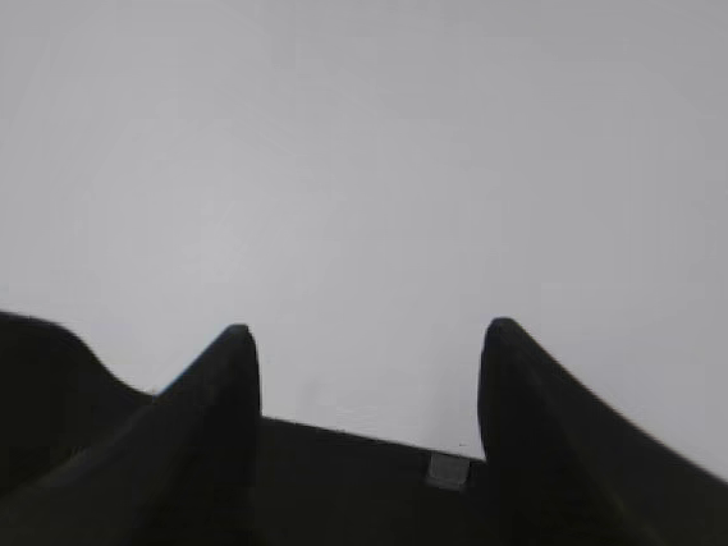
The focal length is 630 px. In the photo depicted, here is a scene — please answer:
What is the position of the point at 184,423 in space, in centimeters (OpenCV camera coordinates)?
(-2.4, 2.0, 8.5)

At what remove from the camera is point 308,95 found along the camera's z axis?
0.36m

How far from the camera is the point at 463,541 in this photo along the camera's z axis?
1.001 feet

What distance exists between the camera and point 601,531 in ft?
0.22

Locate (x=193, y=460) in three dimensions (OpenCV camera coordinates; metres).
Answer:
(-0.022, 0.024, 0.083)

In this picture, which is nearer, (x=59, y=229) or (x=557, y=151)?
(x=59, y=229)

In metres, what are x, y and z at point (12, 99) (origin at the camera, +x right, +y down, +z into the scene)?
(-0.194, -0.096, 0.349)

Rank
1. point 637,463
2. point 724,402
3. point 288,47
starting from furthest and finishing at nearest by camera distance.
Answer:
point 288,47, point 724,402, point 637,463

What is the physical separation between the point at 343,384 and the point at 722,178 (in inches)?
9.63

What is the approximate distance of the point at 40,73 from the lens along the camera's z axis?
354 mm

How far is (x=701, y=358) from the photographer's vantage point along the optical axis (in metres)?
0.32

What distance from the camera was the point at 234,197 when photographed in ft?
1.11

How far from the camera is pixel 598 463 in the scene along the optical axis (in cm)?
7.5

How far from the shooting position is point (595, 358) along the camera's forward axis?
31.9 cm

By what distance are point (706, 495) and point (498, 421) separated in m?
0.04

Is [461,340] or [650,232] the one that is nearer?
[461,340]

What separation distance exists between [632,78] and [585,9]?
0.06 m

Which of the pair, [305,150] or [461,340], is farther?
[305,150]

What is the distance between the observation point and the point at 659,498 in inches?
2.64

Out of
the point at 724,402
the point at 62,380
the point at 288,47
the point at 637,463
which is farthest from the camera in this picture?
the point at 288,47

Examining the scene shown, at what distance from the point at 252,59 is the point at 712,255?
0.28 metres

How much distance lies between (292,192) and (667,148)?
0.712ft

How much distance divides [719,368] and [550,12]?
0.23 m
